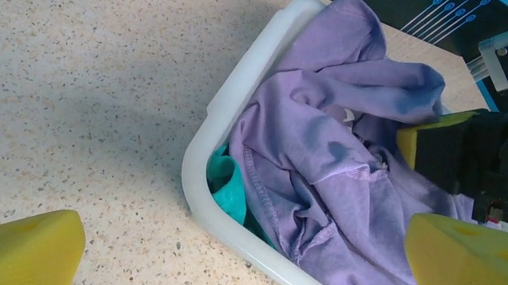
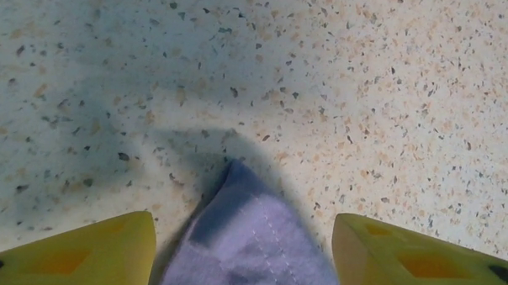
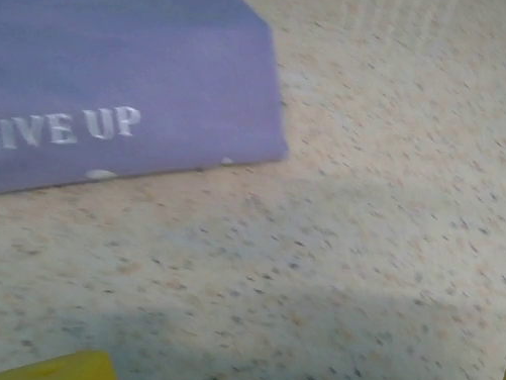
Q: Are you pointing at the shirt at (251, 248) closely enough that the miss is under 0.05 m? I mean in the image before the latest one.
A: yes
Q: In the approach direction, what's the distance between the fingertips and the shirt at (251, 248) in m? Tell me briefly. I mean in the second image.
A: Approx. 0.02 m.
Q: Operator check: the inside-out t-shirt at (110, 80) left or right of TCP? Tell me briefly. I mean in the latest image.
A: The inside-out t-shirt at (110, 80)? left.
